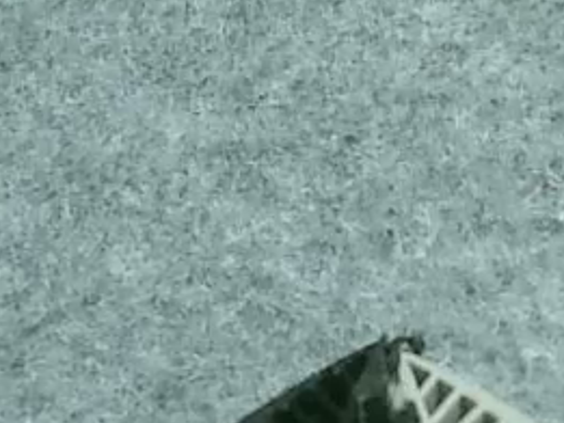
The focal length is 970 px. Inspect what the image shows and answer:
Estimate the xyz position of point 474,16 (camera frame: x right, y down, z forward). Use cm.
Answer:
(3.6, -3.7, 18.0)

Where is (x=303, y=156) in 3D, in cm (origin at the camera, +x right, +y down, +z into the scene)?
(0.4, -1.0, 18.5)

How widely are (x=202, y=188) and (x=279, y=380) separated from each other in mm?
41

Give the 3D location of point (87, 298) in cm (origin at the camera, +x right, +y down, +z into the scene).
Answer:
(-3.7, 1.7, 19.5)

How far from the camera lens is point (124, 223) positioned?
0.642ft

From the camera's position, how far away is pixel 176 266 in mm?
189

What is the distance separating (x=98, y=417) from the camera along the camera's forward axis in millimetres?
188

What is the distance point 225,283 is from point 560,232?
2.47 inches

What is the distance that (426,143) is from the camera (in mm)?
177

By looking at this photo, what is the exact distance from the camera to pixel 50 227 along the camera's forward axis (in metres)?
0.201

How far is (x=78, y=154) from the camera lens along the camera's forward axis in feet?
0.667

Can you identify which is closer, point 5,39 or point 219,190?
point 219,190

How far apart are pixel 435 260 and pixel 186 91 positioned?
62 mm

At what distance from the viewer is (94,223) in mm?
198

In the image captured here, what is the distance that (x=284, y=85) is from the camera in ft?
0.625

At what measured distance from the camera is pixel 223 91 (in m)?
0.195

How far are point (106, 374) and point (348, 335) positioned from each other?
48 mm

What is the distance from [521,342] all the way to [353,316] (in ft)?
0.100

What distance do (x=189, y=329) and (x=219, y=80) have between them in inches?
1.93
